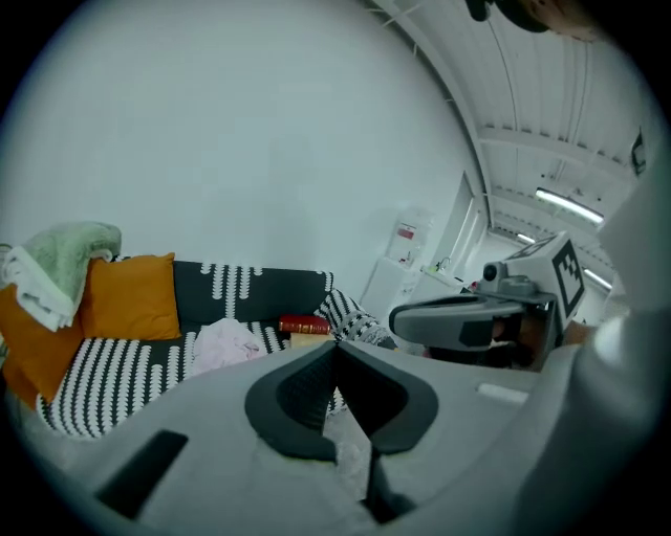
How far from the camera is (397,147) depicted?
3.267ft

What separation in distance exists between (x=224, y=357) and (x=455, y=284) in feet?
7.342

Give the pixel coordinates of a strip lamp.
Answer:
(567,205)

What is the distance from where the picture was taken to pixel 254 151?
59.1 centimetres

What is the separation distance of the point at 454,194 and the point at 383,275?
171.6 centimetres

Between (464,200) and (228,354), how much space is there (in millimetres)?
4015

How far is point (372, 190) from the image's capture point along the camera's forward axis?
1.043 meters

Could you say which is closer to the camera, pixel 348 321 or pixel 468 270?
pixel 348 321

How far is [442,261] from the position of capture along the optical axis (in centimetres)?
222.8

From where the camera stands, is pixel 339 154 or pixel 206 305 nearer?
pixel 206 305

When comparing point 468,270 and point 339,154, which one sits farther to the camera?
point 468,270

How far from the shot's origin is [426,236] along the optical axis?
1.098m

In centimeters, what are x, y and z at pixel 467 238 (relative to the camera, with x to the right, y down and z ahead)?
(333.2, -70.3, 332.6)

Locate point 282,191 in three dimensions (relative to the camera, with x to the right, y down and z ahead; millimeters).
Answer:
(-272, -383, 742)

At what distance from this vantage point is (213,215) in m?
0.607

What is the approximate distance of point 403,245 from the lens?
1.201 m

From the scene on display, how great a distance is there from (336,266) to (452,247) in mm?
3169

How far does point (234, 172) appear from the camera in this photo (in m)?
0.584
